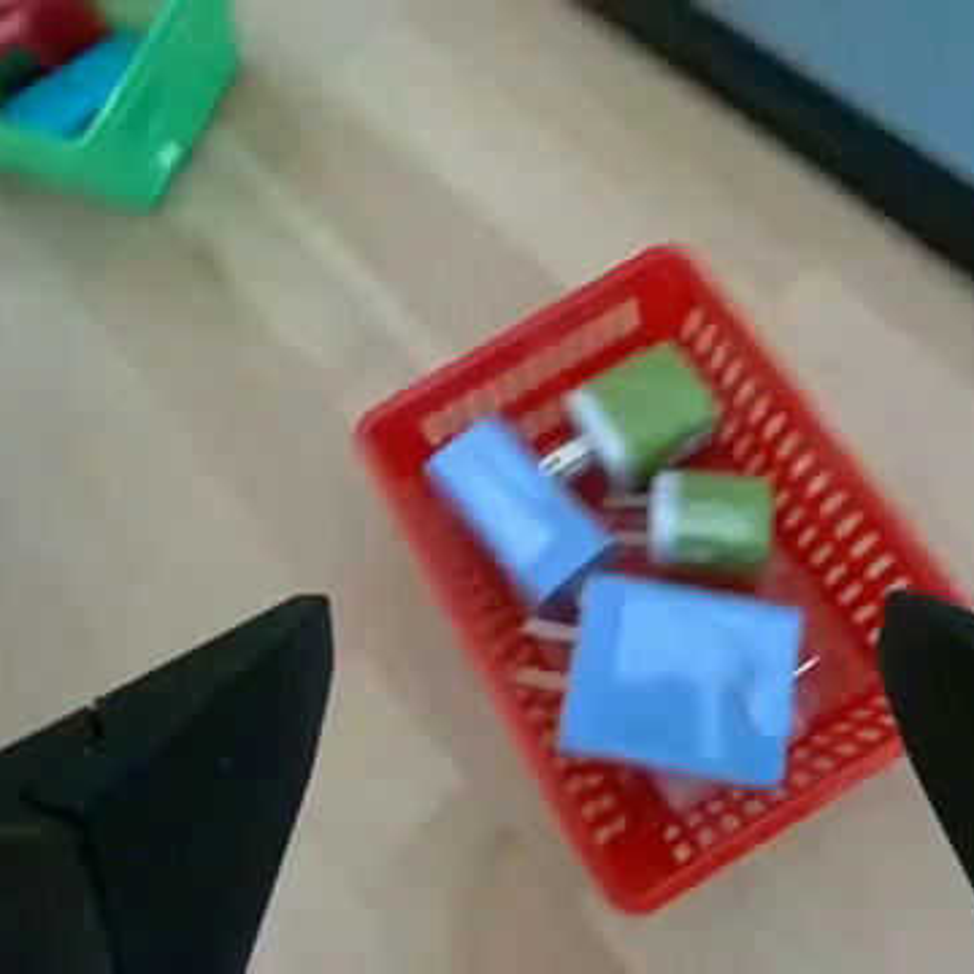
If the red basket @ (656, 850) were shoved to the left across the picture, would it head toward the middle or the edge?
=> the middle
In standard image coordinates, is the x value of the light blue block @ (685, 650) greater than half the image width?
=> yes
